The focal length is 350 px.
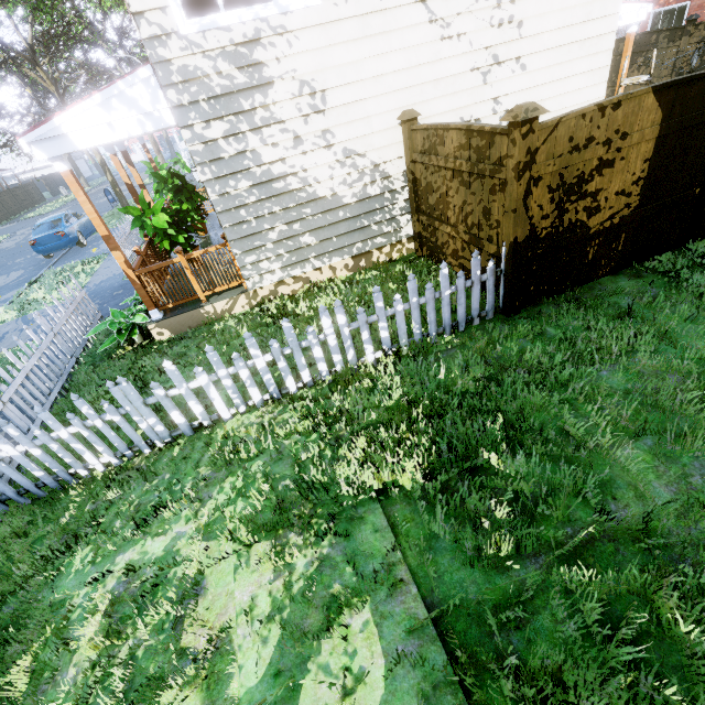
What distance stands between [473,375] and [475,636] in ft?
8.32

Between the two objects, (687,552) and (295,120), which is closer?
(687,552)

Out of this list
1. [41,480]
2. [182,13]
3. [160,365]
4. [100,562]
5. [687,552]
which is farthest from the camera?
[160,365]

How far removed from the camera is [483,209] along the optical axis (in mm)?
4941

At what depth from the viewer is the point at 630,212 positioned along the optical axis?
4887 millimetres

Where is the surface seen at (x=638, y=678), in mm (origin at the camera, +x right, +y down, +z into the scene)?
(1744, 1986, 2150)

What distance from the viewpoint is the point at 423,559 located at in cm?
286

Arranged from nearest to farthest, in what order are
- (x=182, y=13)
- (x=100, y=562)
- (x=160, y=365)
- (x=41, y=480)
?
(x=100, y=562) → (x=41, y=480) → (x=182, y=13) → (x=160, y=365)

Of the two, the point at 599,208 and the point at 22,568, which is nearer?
the point at 22,568

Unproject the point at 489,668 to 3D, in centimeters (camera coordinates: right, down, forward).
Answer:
(88, 202, 226)

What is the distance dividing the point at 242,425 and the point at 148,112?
15.3 ft

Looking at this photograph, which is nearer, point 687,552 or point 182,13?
point 687,552

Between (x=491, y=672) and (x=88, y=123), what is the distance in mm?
7385

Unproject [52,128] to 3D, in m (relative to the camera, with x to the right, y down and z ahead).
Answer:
(-4.10, -3.07, 4.82)

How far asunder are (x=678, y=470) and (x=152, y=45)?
7.64 m

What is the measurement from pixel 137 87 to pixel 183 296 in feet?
11.6

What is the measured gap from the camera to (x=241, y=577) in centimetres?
302

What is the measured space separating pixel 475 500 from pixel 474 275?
2936mm

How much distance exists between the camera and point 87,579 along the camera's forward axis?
333 centimetres

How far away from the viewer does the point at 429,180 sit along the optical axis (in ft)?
19.7

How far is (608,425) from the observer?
3.34m

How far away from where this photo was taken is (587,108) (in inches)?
153

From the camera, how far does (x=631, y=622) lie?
226cm
